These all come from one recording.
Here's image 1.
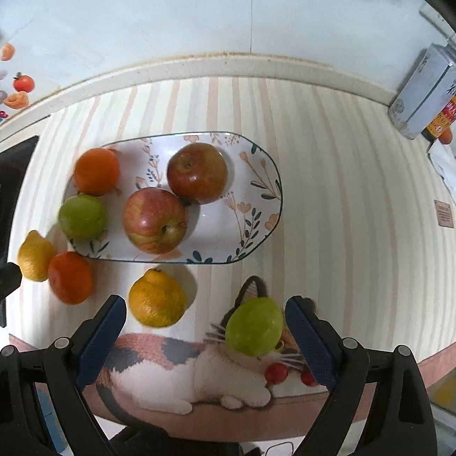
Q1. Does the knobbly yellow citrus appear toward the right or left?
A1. left

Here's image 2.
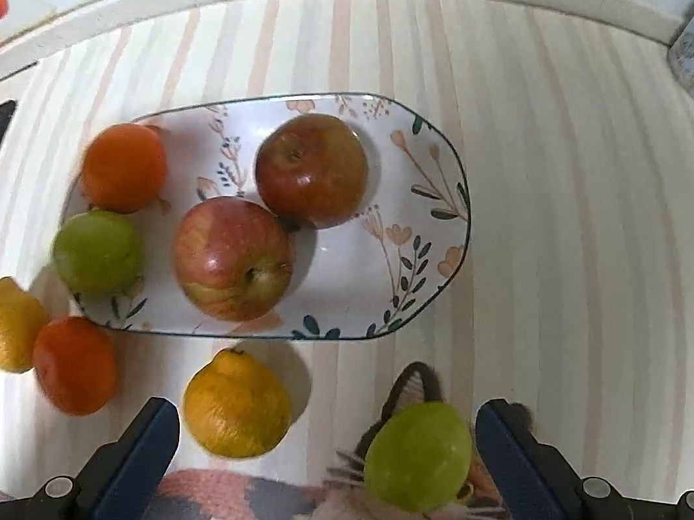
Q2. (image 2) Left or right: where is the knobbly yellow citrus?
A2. left

